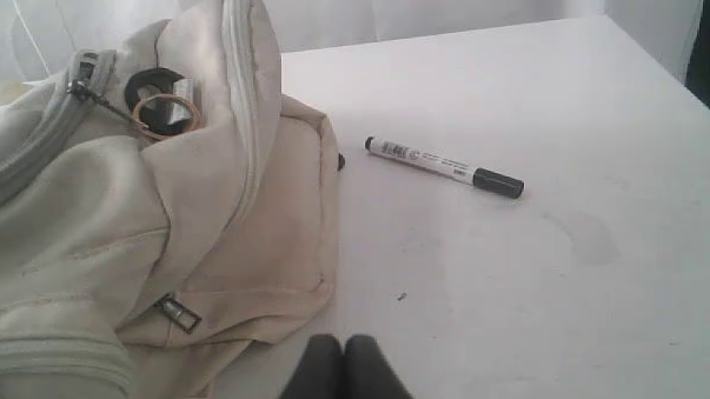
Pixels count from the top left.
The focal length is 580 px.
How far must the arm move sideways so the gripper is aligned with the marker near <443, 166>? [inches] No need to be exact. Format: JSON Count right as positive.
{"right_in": 3}
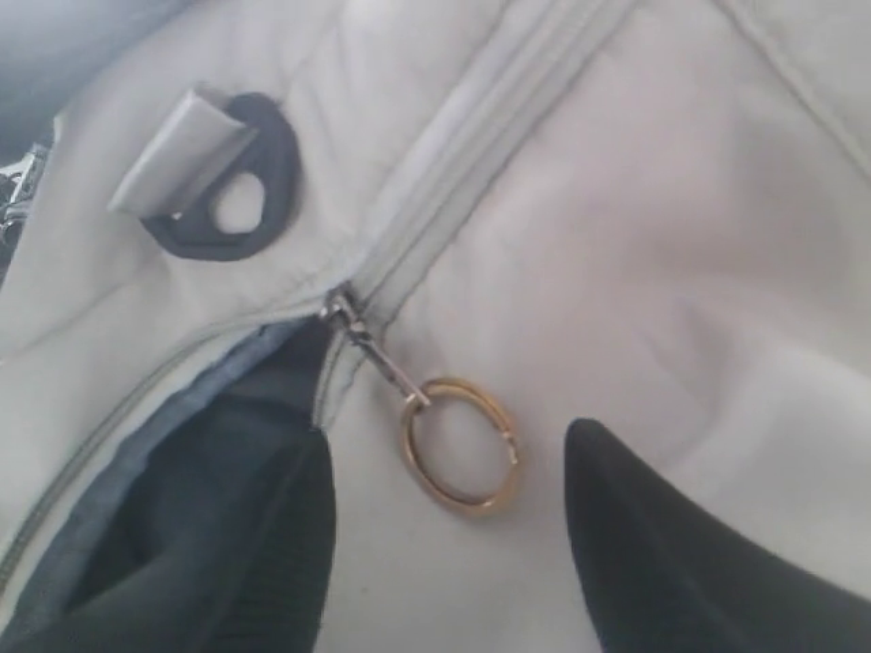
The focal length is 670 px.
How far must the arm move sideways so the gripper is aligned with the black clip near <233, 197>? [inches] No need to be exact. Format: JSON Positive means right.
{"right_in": -2}
